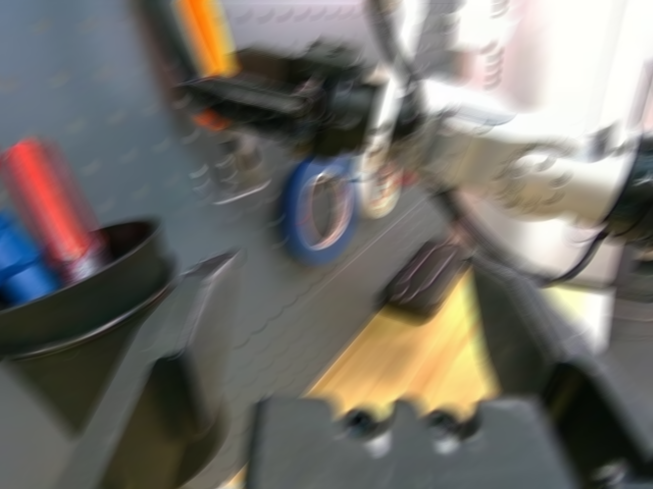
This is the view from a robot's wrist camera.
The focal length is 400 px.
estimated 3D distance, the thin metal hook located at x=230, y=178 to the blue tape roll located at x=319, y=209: 129 mm
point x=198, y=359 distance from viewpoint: 91 mm
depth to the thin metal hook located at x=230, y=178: 324 mm
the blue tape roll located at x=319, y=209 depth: 431 mm
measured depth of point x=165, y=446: 83 mm
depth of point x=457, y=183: 238 mm
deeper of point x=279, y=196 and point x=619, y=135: point x=279, y=196
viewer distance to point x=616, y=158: 203 mm
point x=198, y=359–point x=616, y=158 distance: 223 mm
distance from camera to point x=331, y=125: 233 mm
